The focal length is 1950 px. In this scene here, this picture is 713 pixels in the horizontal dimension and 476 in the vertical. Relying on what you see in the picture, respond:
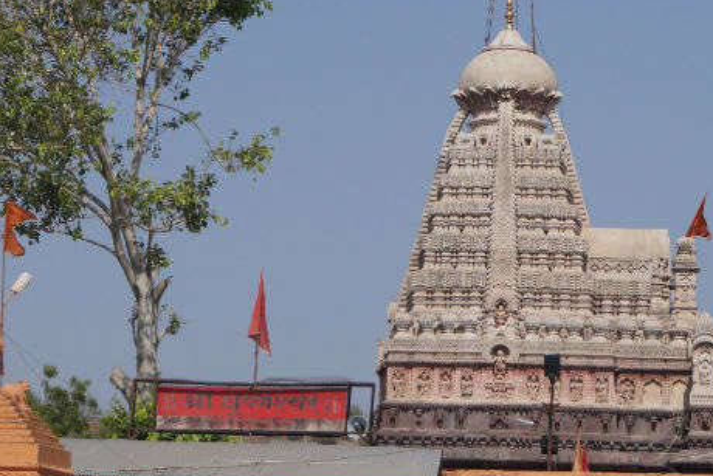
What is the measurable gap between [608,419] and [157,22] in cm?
3505

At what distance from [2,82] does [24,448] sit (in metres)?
16.9

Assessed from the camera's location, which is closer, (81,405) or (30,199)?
(30,199)

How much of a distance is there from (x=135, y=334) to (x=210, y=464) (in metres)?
5.79

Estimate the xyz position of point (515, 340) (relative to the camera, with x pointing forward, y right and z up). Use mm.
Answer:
(71996, 5826, -3758)

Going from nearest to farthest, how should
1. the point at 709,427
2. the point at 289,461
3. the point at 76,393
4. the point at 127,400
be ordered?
the point at 289,461
the point at 127,400
the point at 76,393
the point at 709,427

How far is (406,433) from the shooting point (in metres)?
66.7

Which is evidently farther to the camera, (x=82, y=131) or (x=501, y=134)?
(x=501, y=134)

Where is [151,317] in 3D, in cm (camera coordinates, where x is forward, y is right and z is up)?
(4035, -425, -164)

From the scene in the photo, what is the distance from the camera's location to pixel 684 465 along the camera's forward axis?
57533 mm

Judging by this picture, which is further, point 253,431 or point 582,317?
point 582,317

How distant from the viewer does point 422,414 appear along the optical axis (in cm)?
6876

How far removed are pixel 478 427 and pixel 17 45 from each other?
33.2m

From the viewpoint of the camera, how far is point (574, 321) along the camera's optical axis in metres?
72.9

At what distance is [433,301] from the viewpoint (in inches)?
2907

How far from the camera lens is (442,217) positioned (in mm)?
75582

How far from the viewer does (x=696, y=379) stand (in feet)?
235

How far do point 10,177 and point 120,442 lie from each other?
6004 millimetres

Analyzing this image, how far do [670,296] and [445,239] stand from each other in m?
8.80

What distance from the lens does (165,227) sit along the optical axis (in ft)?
128

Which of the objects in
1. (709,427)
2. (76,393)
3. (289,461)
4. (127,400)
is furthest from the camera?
(709,427)

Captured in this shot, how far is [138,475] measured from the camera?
112ft

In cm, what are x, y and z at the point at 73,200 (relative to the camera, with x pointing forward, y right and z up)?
(3857, -561, 74)
